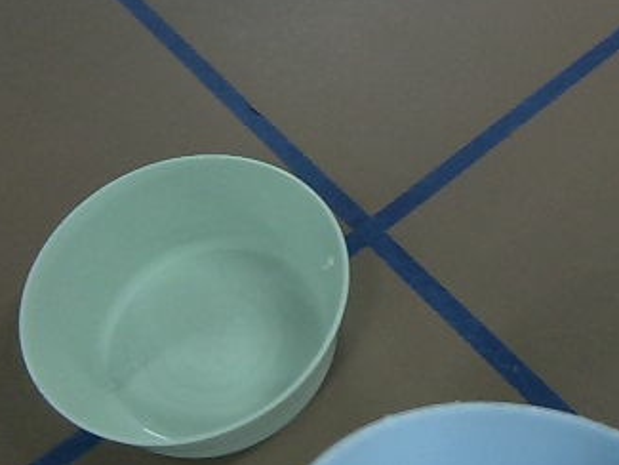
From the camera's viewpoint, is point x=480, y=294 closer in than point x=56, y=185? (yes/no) Yes
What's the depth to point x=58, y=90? It's about 0.460 m away.
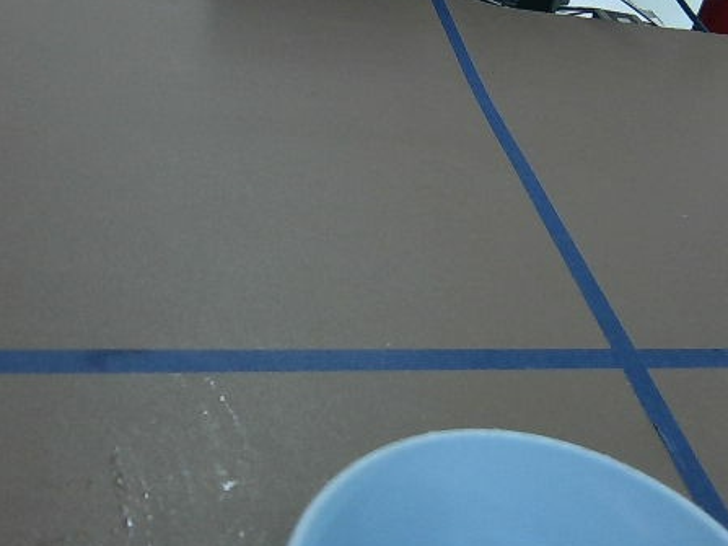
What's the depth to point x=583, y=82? It's about 0.495 m away.
